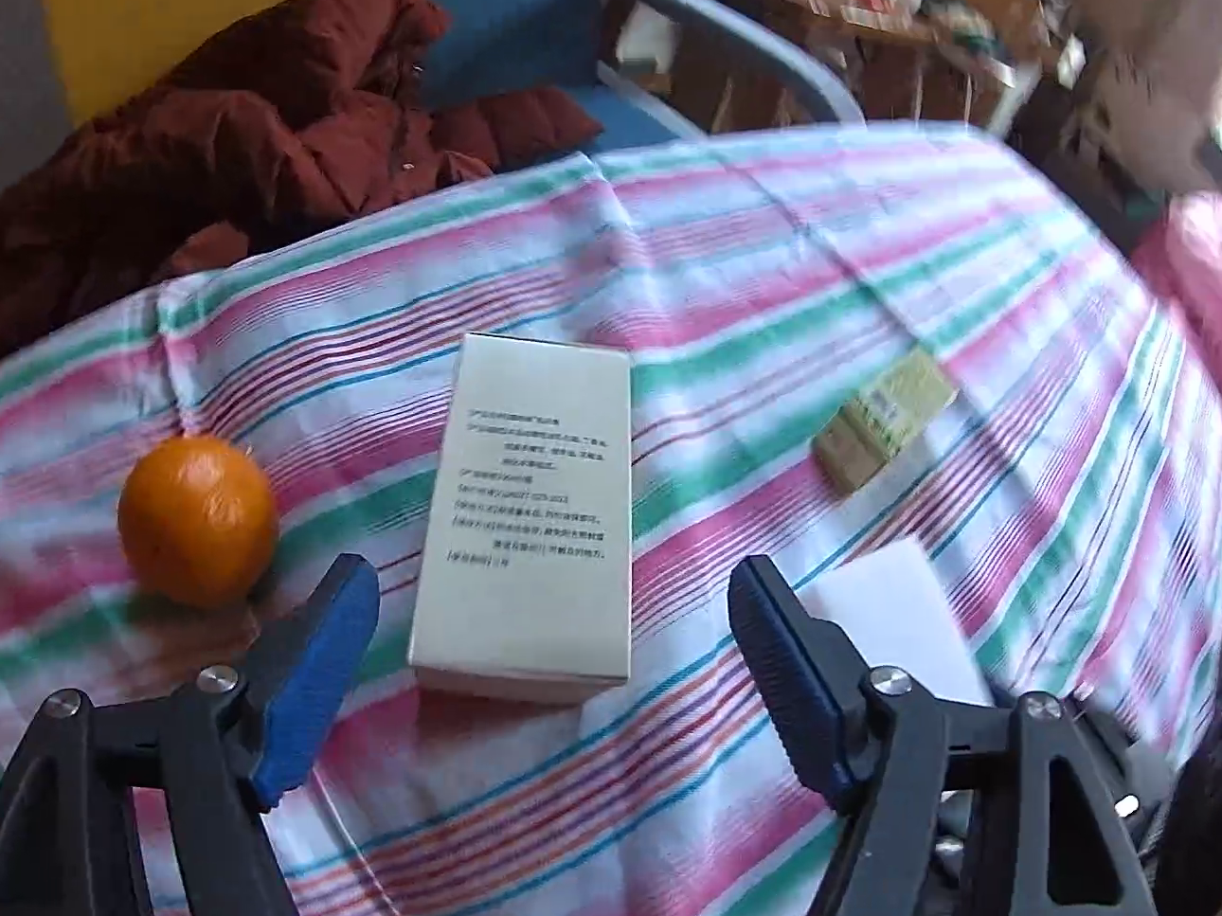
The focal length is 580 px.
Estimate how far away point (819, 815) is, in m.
0.14
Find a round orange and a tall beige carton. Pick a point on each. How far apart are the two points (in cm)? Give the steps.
Round orange: at (199, 521), depth ≈ 13.8 cm
Tall beige carton: at (527, 513), depth ≈ 13.5 cm
Difference in the image plane ≈ 9.2 cm
Depth difference = 13.8 - 13.5 = 0.3 cm
Straight-line distance = √(difference in the image plane² + depth difference²) = √(9.2² + 0.3²) = 9.2 cm
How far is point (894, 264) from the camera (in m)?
0.31
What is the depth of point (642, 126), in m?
0.74
